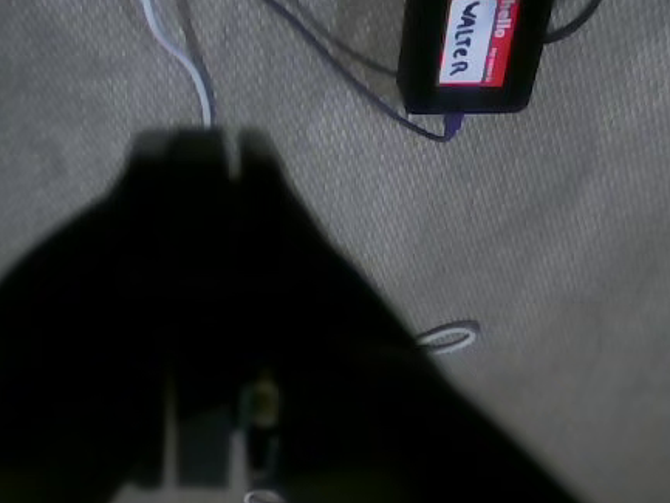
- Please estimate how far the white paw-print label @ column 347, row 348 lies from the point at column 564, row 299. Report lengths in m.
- No white paw-print label in view
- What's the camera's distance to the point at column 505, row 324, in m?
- ~0.947 m
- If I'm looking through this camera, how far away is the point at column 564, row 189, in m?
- ~0.832 m
